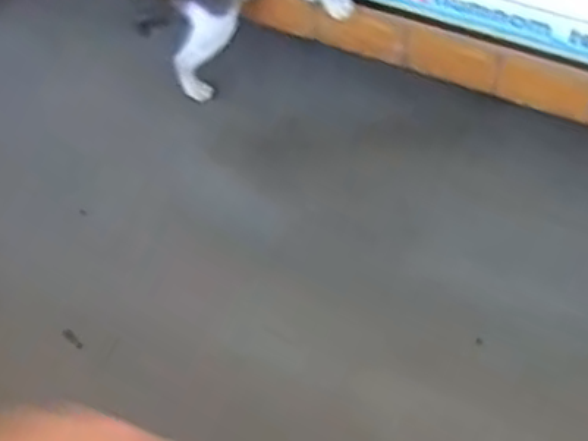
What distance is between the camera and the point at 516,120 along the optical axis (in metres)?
1.316

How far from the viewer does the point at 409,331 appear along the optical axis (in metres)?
1.313

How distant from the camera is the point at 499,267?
135.5 centimetres

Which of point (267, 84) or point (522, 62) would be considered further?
point (267, 84)

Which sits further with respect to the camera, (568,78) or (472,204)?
(472,204)

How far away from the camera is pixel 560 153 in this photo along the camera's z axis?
1298 millimetres

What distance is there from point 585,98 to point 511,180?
0.174m

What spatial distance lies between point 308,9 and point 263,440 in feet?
1.997

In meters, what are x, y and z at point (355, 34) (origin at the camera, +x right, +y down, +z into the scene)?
(0.088, -0.266, 1.281)

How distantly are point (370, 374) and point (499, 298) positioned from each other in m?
0.222

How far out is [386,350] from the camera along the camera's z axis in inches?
51.33

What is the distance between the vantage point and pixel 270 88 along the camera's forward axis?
53.52 inches

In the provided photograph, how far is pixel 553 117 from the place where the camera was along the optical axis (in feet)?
4.215

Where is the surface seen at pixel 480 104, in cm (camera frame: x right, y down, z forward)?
(27.4, -17.1, 132.9)

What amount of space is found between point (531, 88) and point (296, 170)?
37.2 cm

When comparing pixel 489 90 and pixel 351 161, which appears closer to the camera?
pixel 489 90

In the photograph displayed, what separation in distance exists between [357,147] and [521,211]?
262mm

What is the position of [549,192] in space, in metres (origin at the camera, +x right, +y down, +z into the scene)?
(0.371, -0.041, 1.320)

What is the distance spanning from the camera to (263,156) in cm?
139.1

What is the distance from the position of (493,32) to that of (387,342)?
0.458m

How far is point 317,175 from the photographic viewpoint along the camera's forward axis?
4.601 ft
